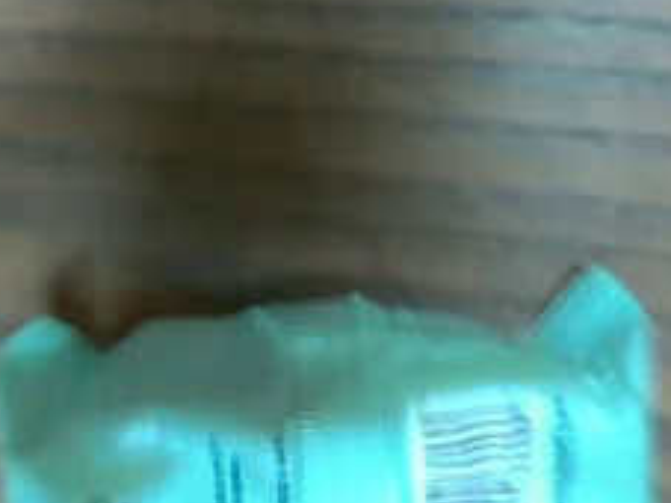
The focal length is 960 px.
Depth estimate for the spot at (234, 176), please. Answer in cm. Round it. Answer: 13 centimeters
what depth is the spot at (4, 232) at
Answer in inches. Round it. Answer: 5 inches
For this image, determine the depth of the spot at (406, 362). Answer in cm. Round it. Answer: 12 centimeters
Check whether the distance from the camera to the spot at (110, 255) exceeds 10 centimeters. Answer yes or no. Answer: yes
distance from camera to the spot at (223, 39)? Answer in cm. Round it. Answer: 12 centimeters
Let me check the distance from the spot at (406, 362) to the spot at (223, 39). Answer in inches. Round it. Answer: 2 inches
